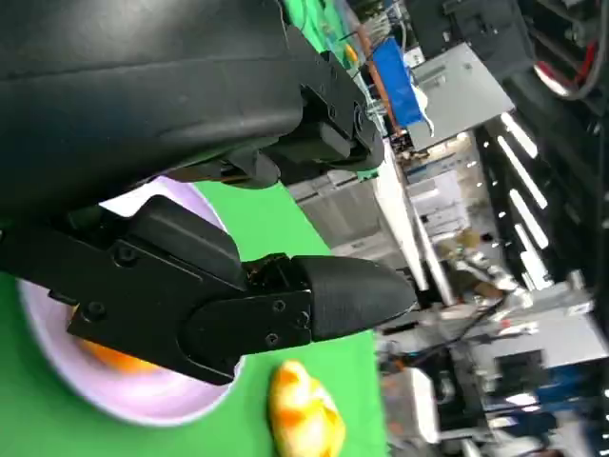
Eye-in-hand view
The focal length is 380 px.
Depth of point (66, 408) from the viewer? 0.20 metres
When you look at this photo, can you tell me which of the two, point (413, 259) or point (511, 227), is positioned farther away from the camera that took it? Point (511, 227)
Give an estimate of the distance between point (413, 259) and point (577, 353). 2.12 metres
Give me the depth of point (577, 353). 2.71 metres
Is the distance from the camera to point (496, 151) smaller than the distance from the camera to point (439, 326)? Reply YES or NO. NO
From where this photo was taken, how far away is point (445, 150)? 5.99 metres
